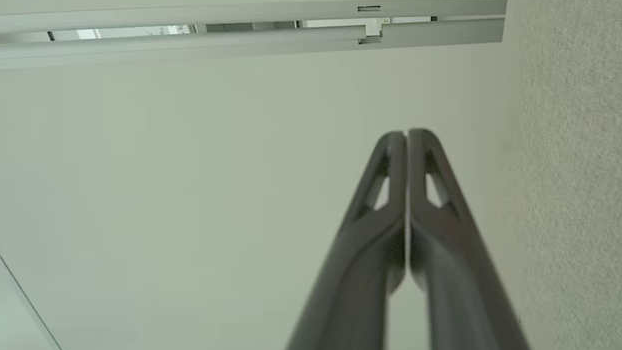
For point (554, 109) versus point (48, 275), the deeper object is point (48, 275).
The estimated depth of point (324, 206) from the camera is 0.987 meters.
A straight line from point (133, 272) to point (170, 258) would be 0.092 meters long.
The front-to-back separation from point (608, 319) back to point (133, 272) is 0.878 meters.
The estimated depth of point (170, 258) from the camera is 1.097 meters.
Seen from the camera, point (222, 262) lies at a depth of 1.098 meters.
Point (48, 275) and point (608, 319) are 1.140 meters apart.
